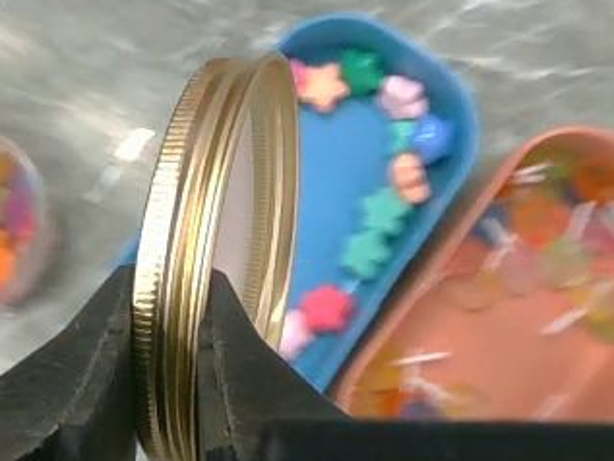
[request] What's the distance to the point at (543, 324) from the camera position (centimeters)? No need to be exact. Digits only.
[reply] 38
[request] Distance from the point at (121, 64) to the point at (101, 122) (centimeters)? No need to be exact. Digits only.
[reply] 3
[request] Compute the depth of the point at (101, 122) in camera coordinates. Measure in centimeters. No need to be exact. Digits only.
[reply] 37
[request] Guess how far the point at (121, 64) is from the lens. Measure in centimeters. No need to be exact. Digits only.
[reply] 37
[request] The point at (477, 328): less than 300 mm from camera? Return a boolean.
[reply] False
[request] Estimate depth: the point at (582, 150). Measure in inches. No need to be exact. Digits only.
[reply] 14
